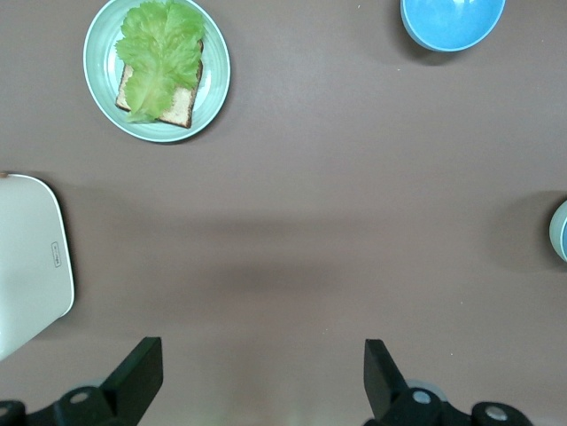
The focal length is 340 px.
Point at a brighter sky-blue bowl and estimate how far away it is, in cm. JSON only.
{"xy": [452, 19], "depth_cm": 48.2}
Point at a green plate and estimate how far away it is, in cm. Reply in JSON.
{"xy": [97, 80], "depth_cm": 47.6}
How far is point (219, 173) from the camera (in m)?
0.526
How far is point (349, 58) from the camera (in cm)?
49.7
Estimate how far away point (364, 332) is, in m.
0.590
